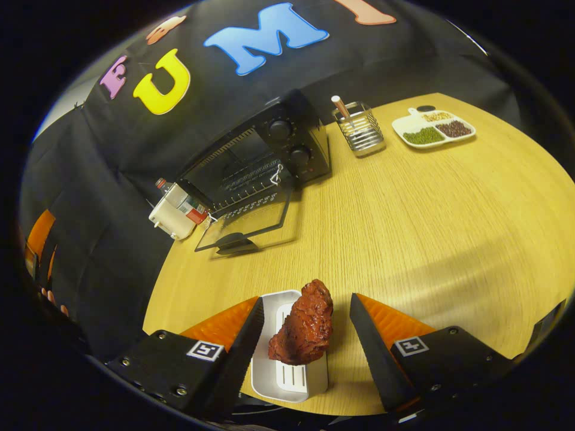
The distance from the camera to pixel [145, 266] is 98.7 cm.
Seen from the camera, pixel [389, 226] lies at a depth of 21.3 cm.
Of pixel [219, 87] and pixel [139, 226], the lower depth value goes to pixel [219, 87].
Measured from the camera, pixel [335, 126] is 53.3 cm away.
